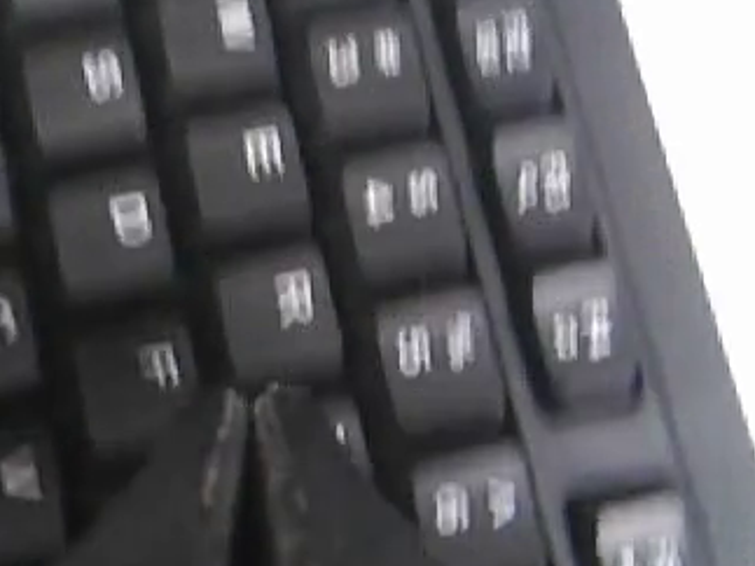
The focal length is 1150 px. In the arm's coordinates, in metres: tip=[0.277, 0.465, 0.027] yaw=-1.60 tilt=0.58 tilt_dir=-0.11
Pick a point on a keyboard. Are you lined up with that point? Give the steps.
Keyboard: pixel (78, 59)
Where the gripper would land: (234, 527)
Error right in the picture ≈ -0.021 m
Error up in the picture ≈ 0.057 m
Picture right, in the arm's axes = (cos(yaw), sin(yaw)) = (cos(-1.60), sin(-1.60)) = (-0.029, -1.000)
Picture up, in the arm's axes = (-sin(yaw), cos(yaw)) = (1.000, -0.029)
Move = error right * picture right + error up * picture up = -0.021 * (-0.029, -1.000) + 0.057 * (1.000, -0.029) = (0.058, 0.019) m
Target = tip + move = (0.277, 0.465) + (0.058, 0.019) = (0.335, 0.484) m
Distance to move = sqrt(0.058^2 + 0.019^2) = 0.061 m
Lined up (within 0.02 m)? 0.061 >= 0.02, so no
